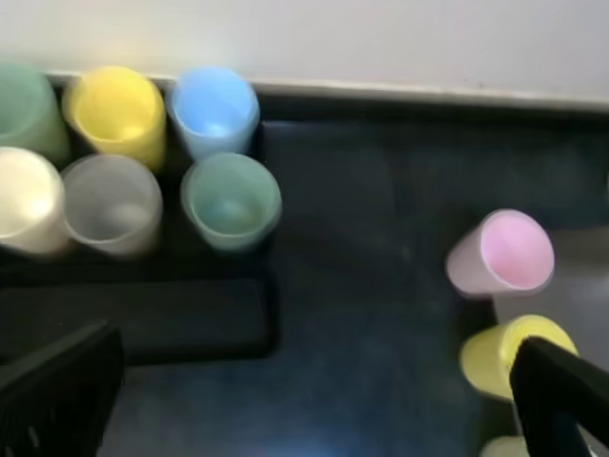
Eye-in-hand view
The surface at 480,175 lies at roughly 51.3 cm from the camera.
From the lens, the surface at 166,76 is about 38.5 cm away.
Between the yellow cup at 486,361 and the surface at 513,102, the one closer to the camera is the yellow cup at 486,361.
Of the two, the surface at 538,232 and the surface at 595,326, the one nearest the camera is the surface at 538,232.
The estimated depth of the pink cup at 499,255 from the camera is 40.5 cm.
From the lens, the surface at 442,334 is about 43.2 cm away.
The range from the camera to the surface at 300,155 is 46.0 cm.
The real-world distance between the yellow cup at 486,361 and the surface at 166,76 is approximately 39.7 cm.
